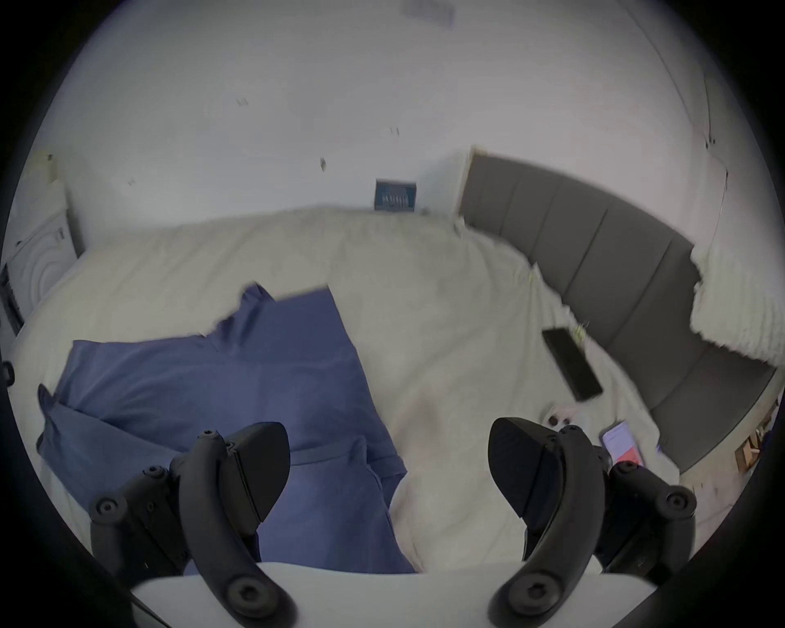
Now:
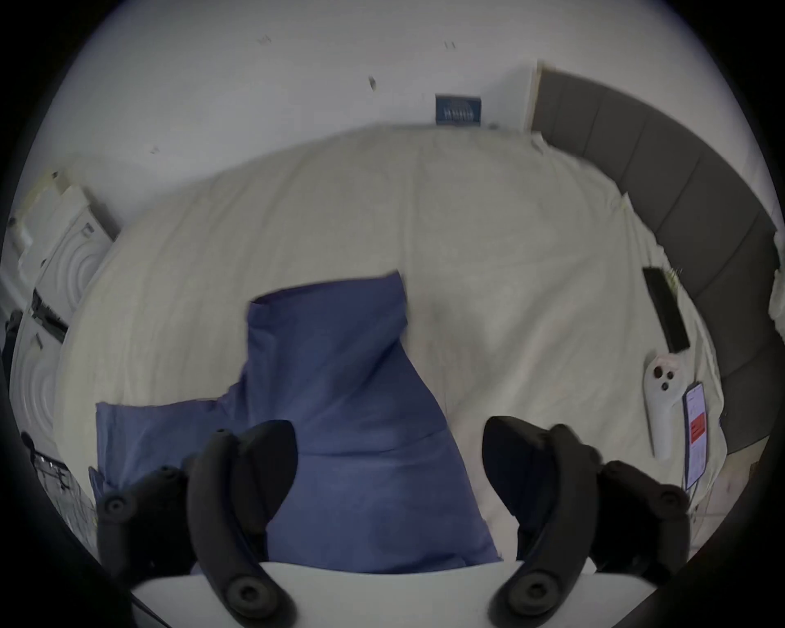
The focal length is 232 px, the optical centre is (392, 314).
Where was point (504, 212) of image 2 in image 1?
[404, 289]
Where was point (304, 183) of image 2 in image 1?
[245, 252]
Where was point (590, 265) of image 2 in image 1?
[480, 329]
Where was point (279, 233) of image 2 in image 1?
[215, 294]
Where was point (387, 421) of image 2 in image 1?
hidden
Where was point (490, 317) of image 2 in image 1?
[370, 376]
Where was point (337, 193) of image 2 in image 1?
[269, 266]
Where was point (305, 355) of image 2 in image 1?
[215, 394]
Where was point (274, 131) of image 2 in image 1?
[234, 195]
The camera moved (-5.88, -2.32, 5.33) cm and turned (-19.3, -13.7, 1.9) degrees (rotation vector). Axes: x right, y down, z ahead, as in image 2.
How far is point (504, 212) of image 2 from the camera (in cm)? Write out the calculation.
In image 1: (404, 289)
Lens distortion: too large to triangulate
Depth ≈ 30.5 cm
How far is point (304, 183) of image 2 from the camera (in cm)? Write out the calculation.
In image 1: (245, 252)
Lens distortion: too large to triangulate
Depth ≈ 41.7 cm
